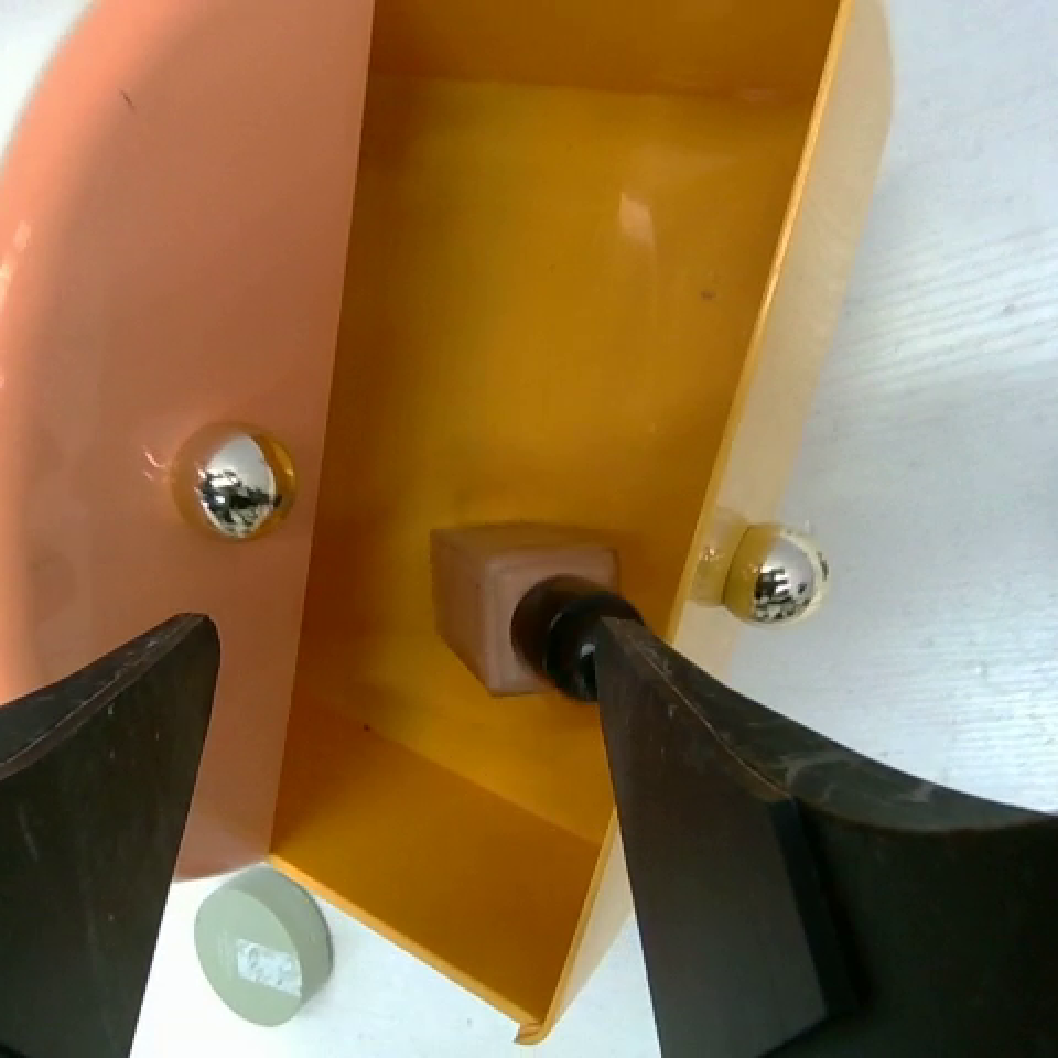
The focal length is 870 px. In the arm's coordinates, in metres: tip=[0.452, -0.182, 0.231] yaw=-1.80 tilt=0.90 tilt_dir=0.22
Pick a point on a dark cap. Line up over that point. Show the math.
Dark cap: pixel (565, 633)
Where the gripper would land: (521, 591)
Error right in the picture ≈ 0.015 m
Error up in the picture ≈ -0.006 m
Picture right, in the arm's axes = (cos(yaw), sin(yaw)) = (cos(-1.80), sin(-1.80)) = (-0.227, -0.974)
Picture up, in the arm's axes = (-sin(yaw), cos(yaw)) = (0.974, -0.227)
Move = error right * picture right + error up * picture up = 0.015 * (-0.227, -0.974) + (-0.006) * (0.974, -0.227) = (-0.009, -0.013) m
New position = tip + move = (0.452, -0.182) + (-0.009, -0.013) = (0.443, -0.195) m
Distance to move = sqrt((-0.009)^2 + (-0.013)^2) = 0.016 m
Lined up already (within 0.02 m)? 0.016 < 0.02, so yes
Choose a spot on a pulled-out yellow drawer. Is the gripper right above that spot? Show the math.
Pulled-out yellow drawer: pixel (560, 265)
Where the gripper would land: (521, 591)
Error right in the picture ≈ -0.013 m (as if seen from straight overhead; perspective puts the point's pixel right of the landing spot)
Error up in the picture ≈ 0.082 m
Picture right, in the arm's axes = (cos(yaw), sin(yaw)) = (cos(-1.80), sin(-1.80)) = (-0.227, -0.974)
Picture up, in the arm's axes = (-sin(yaw), cos(yaw)) = (0.974, -0.227)
Move = error right * picture right + error up * picture up = -0.013 * (-0.227, -0.974) + 0.082 * (0.974, -0.227) = (0.083, -0.006) m
New position = tip + move = (0.452, -0.182) + (0.083, -0.006) = (0.535, -0.188) m
Distance to move = sqrt(0.083^2 + (-0.006)^2) = 0.083 m
Lined up (within 0.02 m)? 0.083 >= 0.02, so no
